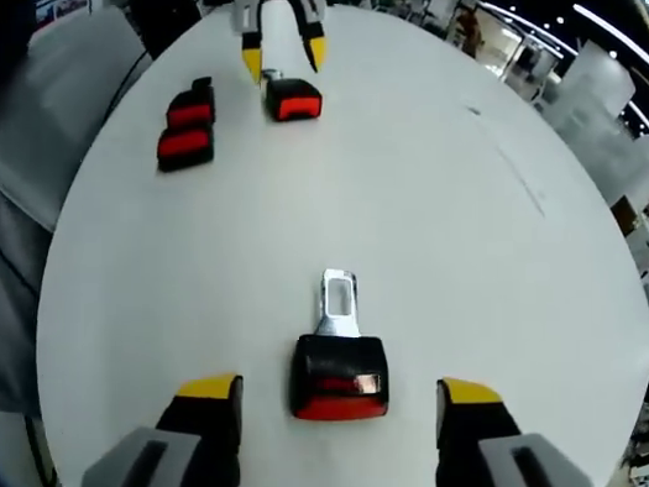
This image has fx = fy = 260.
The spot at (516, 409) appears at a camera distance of 13.6 cm.
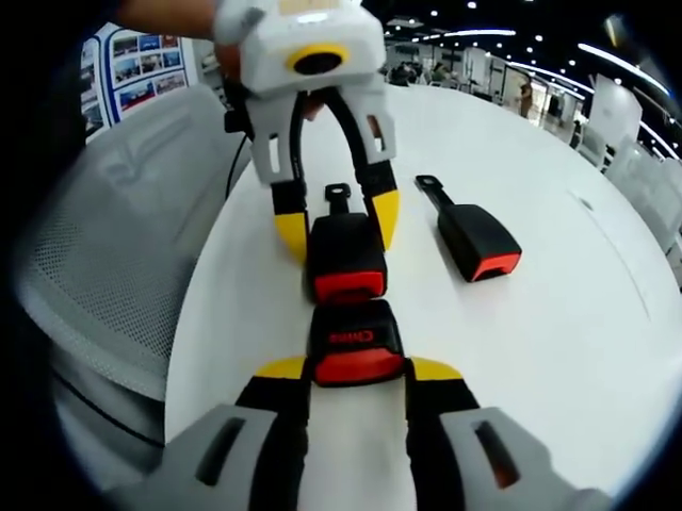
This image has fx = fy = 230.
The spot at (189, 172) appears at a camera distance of 22.6 cm.
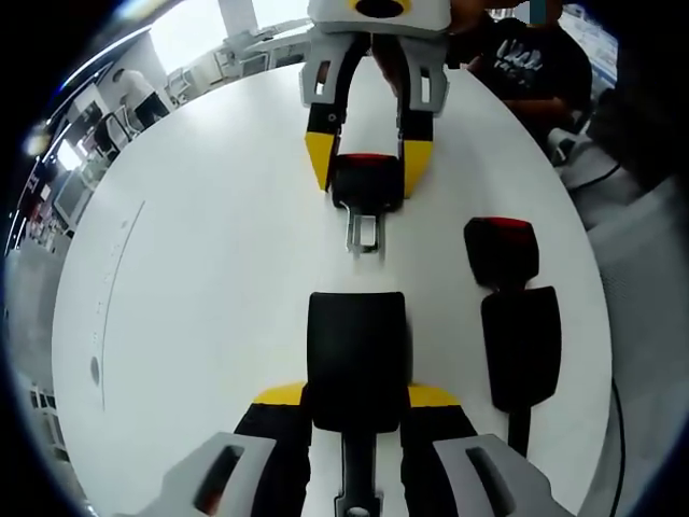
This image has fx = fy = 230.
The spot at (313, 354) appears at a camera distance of 10.4 cm.
